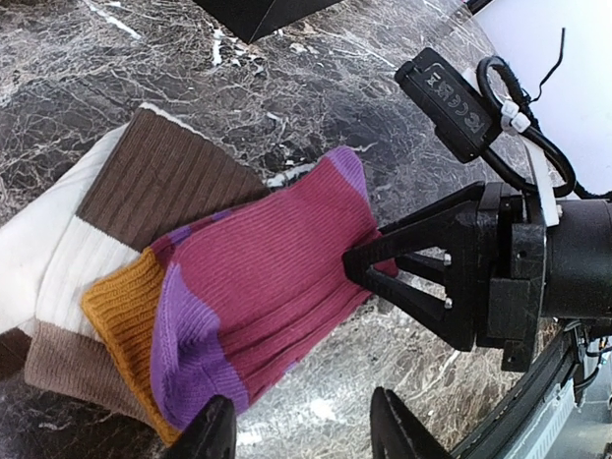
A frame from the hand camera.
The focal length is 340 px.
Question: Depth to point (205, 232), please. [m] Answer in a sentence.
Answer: Point (205, 232) has a depth from the camera of 0.133 meters.

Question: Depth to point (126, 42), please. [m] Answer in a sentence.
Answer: Point (126, 42) has a depth from the camera of 0.167 meters.

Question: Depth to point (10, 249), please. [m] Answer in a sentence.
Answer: Point (10, 249) has a depth from the camera of 0.096 meters.

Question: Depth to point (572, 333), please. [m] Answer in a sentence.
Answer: Point (572, 333) has a depth from the camera of 0.374 meters.

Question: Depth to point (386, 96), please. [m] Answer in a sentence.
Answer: Point (386, 96) has a depth from the camera of 0.280 meters.

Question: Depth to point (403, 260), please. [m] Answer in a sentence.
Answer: Point (403, 260) has a depth from the camera of 0.197 meters.

